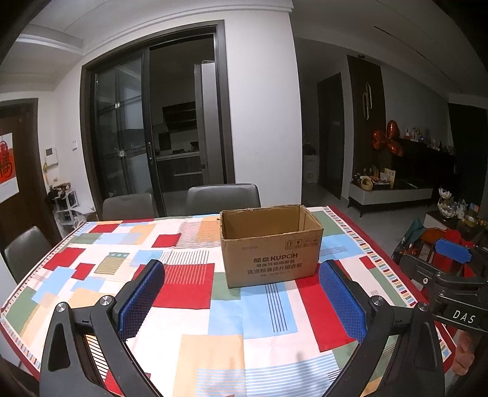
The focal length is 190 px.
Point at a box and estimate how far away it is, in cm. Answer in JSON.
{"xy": [270, 243], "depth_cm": 38.8}
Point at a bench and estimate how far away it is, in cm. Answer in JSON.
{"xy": [195, 311], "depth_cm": 37.1}
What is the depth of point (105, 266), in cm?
50.9
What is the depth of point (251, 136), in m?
1.438
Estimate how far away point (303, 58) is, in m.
2.527
